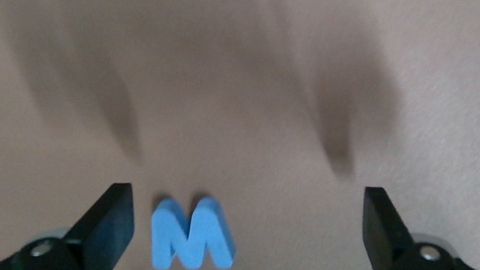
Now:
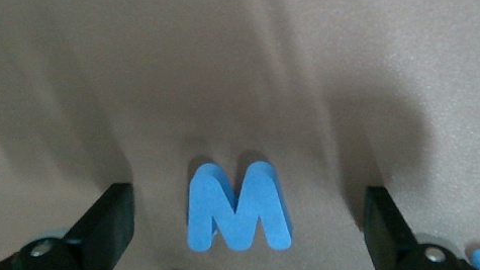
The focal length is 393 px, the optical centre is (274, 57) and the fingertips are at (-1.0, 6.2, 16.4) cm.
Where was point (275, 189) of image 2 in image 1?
[218, 220]
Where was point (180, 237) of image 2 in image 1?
[147, 257]
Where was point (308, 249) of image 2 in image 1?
[249, 266]
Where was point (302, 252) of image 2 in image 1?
[243, 269]
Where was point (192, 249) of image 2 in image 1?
[156, 268]
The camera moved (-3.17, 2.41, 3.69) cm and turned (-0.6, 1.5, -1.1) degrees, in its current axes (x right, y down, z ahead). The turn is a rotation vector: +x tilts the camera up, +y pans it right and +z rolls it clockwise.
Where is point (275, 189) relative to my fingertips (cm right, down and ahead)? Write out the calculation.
Match in image 1: (218, 220)
Lens distortion: small
With the camera's turn undone = (218, 220) rotated by (0.6, -1.5, 1.1) degrees = (205, 215)
Disparity in x = 205 - 275 = -70 px
Pixels from centre = 205 - 274 = -69 px
Depth = (focal length * move right - pixels from centre * move ahead) / disparity = (393 * (-3.17) - (-69) * 3.69) / (-70) = (-1245.81 - (-254.61)) / (-70) = -991.2 / (-70) = 14.2 cm
Right of the camera = (x - centre x) * depth / focal length = (275 - 274) * 14.2 / 393 = 0.0 cm
Down from the camera = (y - centre y) * depth / focal length = (189 - 57) * 14.2 / 393 = 4.8 cm
From the fingertips = (right, down, depth) - fingertips = (0.0, 4.8, 14.2) - (-1.0, 6.2, 16.4) = (1.0, -1.4, -2.2) cm
If I closed now, would that point be between the fingertips? maybe
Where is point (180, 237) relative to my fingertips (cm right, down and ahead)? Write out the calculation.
Match in image 1: (147, 257)
Lens distortion: small
With the camera's turn undone = (147, 257) rotated by (0.6, -1.5, 1.1) degrees = (132, 251)
Disparity in x = 132 - 180 = -48 px
Pixels from centre = 132 - 274 = -142 px
Depth = (focal length * move right - pixels from centre * move ahead) / disparity = (393 * (-3.17) - (-142) * 3.69) / (-48) = (-1245.81 - (-523.98)) / (-48) = -721.83 / (-48) = 15.0 cm
Right of the camera = (x - centre x) * depth / focal length = (180 - 274) * 15.0 / 393 = -3.6 cm
Down from the camera = (y - centre y) * depth / focal length = (237 - 57) * 15.0 / 393 = 6.9 cm
From the fingertips = (right, down, depth) - fingertips = (-3.6, 6.9, 15.0) - (-1.0, 6.2, 16.4) = (-2.6, 0.7, -1.4) cm
If I closed now, would that point be between the fingertips? maybe
